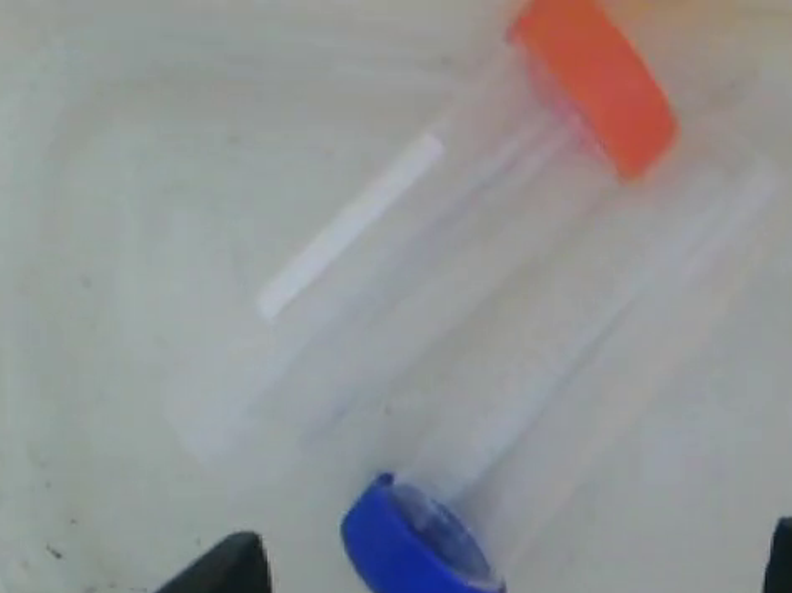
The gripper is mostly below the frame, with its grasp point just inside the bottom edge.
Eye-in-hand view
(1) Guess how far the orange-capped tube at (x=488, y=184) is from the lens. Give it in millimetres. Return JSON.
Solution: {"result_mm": 160}
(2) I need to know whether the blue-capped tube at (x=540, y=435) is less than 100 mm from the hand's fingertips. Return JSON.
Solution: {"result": true}
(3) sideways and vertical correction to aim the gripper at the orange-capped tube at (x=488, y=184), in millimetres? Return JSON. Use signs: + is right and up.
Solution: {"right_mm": -5, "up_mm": 49}
